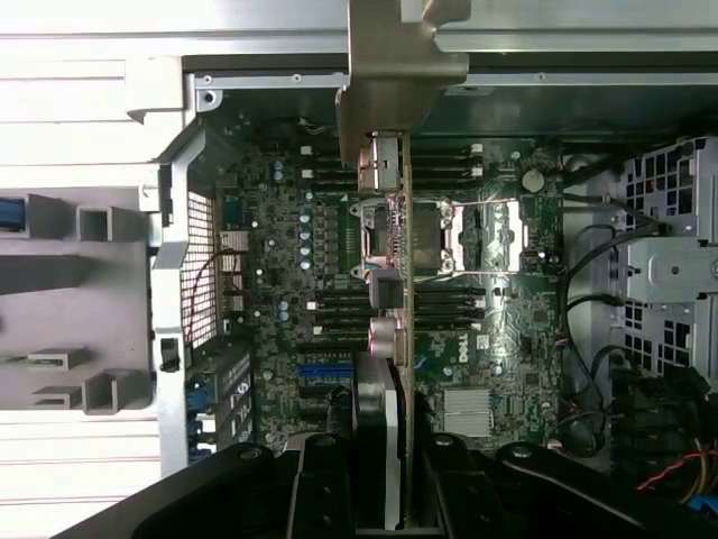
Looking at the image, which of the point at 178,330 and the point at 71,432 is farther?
the point at 71,432

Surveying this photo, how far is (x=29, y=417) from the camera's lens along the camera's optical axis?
16.57 inches

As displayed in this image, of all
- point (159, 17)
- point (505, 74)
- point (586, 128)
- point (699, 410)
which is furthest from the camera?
point (159, 17)

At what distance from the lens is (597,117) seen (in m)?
0.329

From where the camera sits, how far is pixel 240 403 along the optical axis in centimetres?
36.0

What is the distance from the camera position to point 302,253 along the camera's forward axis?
390mm

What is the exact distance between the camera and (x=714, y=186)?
32.3 centimetres

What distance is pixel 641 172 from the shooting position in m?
0.385

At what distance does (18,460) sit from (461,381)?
1.418ft

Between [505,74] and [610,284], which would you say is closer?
[505,74]

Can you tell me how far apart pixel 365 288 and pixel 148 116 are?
0.221 meters

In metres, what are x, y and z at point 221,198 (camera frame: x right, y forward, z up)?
(-0.117, 0.378, 0.066)

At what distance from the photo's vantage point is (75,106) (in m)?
0.409

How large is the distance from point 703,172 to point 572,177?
0.333 feet

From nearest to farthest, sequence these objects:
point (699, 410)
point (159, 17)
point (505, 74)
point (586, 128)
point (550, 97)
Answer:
point (505, 74)
point (550, 97)
point (699, 410)
point (586, 128)
point (159, 17)

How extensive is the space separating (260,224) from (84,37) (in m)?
0.242

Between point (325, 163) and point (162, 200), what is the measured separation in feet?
0.536

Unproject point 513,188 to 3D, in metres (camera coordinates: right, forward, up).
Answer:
(0.140, 0.397, 0.078)

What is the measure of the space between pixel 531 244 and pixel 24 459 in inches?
20.59

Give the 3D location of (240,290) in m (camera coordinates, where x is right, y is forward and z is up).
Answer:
(-0.102, 0.384, -0.014)

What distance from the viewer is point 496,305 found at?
1.318ft

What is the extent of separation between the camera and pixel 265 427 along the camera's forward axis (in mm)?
406
